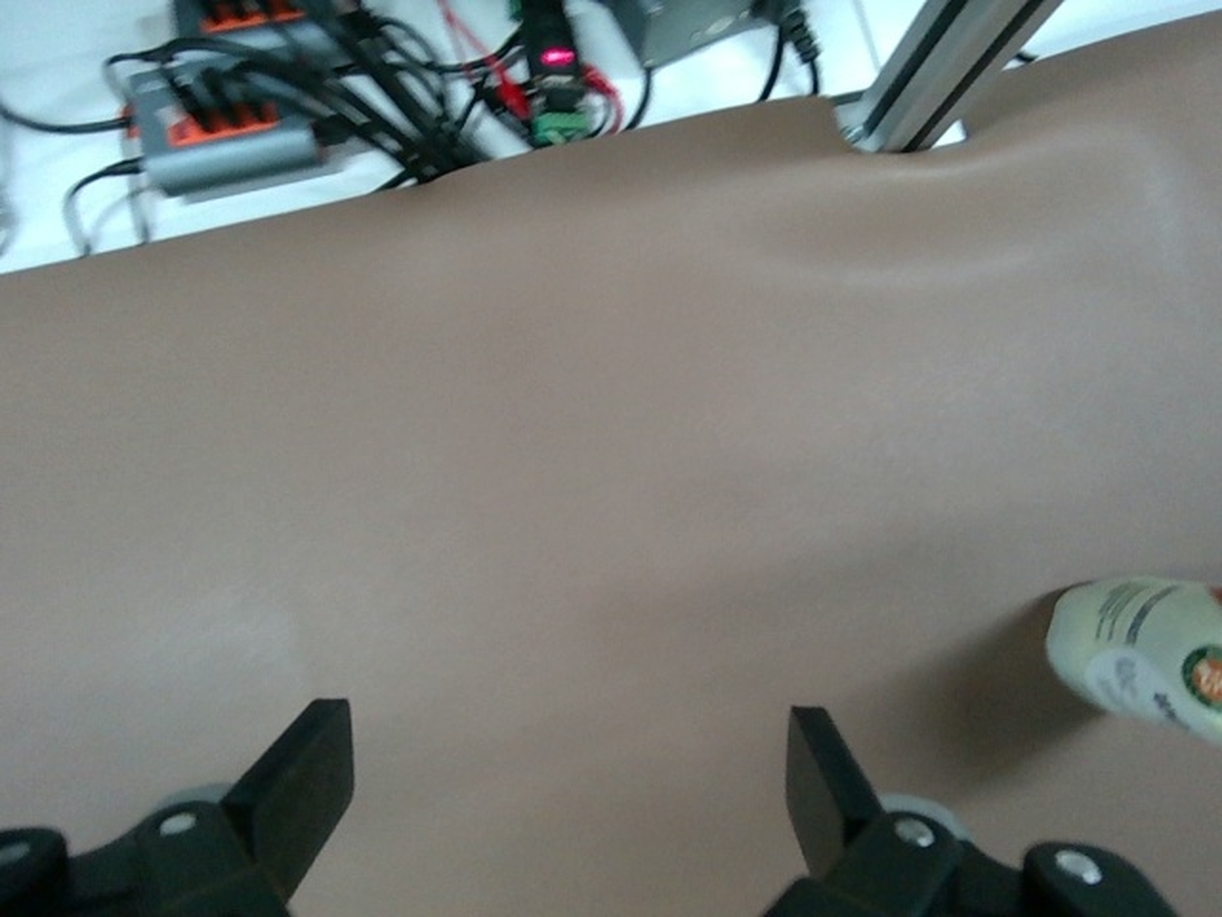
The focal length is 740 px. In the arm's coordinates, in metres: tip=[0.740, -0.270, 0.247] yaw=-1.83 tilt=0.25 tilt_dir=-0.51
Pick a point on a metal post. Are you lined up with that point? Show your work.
Metal post: at (938, 75)
Spot straight below the gripper: (572, 650)
Gap right in the image ≈ 0.189 m
Gap up in the image ≈ 0.287 m
Image right, in the arm's axes = (cos(yaw), sin(yaw)) = (cos(-1.83), sin(-1.83)) = (-0.256, -0.967)
Image up, in the arm's axes = (-sin(yaw), cos(yaw)) = (0.967, -0.256)
Move = gap right · image right + gap up · image up = 0.189 · (-0.256, -0.967) + 0.287 · (0.967, -0.256) = (0.229, -0.256) m
Target = tip + move = (0.740, -0.270) + (0.229, -0.256) = (0.969, -0.526) m
Distance to move = √(0.229² + (-0.256)²) = 0.343 m
Lined up (within 0.02 m)? 0.343 ≥ 0.02, so no
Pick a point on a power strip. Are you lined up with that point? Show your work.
Power strip: at (237, 119)
Spot straight below the gripper: (572, 650)
Gap right in the image ≈ -0.188 m
Gap up in the image ≈ 0.302 m
Image right, in the arm's axes = (cos(yaw), sin(yaw)) = (cos(-1.83), sin(-1.83)) = (-0.256, -0.967)
Image up, in the arm's axes = (-sin(yaw), cos(yaw)) = (0.967, -0.256)
Move = gap right · image right + gap up · image up = -0.188 · (-0.256, -0.967) + 0.302 · (0.967, -0.256) = (0.340, 0.104) m
Target = tip + move = (0.740, -0.270) + (0.340, 0.104) = (1.080, -0.166) m
Distance to move = √(0.340² + 0.104²) = 0.356 m
Lined up (within 0.02 m)? 0.356 ≥ 0.02, so no
